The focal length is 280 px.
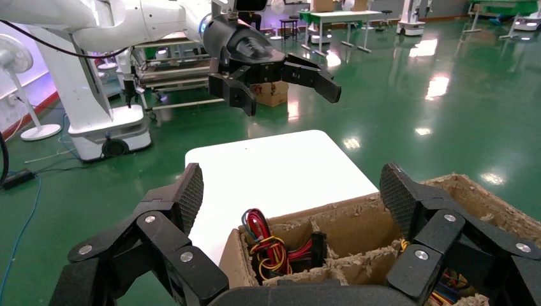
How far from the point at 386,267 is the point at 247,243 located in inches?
7.56

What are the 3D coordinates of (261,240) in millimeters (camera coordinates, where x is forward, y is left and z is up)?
(363, 14, -110)

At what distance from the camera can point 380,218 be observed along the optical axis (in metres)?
0.45

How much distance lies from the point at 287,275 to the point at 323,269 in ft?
0.17

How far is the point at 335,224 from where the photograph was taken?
427 mm

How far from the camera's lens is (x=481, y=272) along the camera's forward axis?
9.3 cm

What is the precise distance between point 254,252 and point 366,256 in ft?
0.48

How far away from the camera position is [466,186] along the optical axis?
43.6 centimetres

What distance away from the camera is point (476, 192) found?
0.42 m

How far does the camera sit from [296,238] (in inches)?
16.09

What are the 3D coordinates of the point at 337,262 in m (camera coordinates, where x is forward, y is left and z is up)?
(0.347, -0.081, -0.134)

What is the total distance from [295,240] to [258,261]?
0.07m

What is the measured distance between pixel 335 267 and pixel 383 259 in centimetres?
7.5

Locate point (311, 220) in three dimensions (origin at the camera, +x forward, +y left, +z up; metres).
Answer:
(0.407, -0.057, -0.094)

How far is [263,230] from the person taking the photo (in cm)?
36.7

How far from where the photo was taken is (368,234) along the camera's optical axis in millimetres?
458

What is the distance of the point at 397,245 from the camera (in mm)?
375
